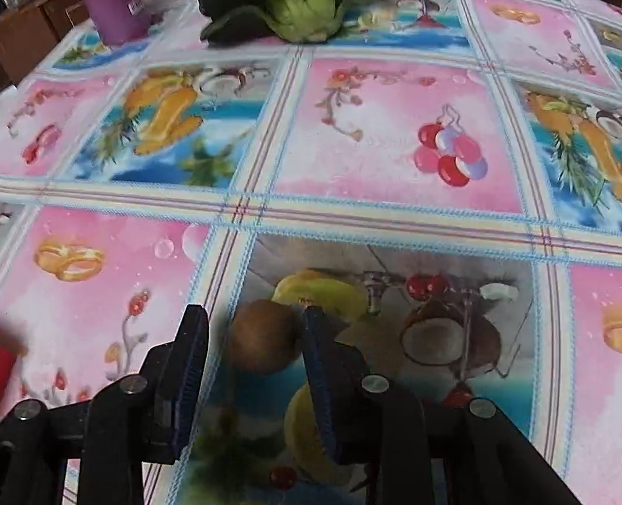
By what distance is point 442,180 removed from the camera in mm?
167

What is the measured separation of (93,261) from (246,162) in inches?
3.73

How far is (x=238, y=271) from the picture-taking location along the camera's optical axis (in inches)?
5.90

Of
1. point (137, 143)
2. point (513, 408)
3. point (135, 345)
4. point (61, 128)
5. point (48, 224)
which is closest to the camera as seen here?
point (513, 408)

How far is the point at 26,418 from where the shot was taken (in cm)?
5.6

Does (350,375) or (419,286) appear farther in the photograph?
(419,286)

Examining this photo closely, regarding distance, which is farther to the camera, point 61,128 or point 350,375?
point 61,128

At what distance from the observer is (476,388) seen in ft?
0.388

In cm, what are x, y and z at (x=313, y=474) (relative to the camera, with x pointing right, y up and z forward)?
(0.4, -7.6, 10.9)

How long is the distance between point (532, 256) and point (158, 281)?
168 millimetres

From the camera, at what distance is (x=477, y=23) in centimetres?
25.2

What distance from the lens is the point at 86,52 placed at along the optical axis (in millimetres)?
300

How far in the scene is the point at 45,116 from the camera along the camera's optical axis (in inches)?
9.47

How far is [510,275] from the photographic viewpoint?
0.138m

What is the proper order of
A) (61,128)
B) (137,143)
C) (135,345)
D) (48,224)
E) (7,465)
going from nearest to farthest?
1. (7,465)
2. (135,345)
3. (48,224)
4. (137,143)
5. (61,128)

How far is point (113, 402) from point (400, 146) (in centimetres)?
16.9

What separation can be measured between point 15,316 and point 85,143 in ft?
0.431

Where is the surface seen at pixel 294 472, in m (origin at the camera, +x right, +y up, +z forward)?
(-0.003, -0.076, 0.109)

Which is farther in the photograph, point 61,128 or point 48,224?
point 61,128

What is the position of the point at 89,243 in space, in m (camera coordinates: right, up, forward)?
(-0.115, 0.003, 0.164)

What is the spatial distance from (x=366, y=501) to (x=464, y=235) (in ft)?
0.370

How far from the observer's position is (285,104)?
8.10 inches

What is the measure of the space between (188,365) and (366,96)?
0.599ft
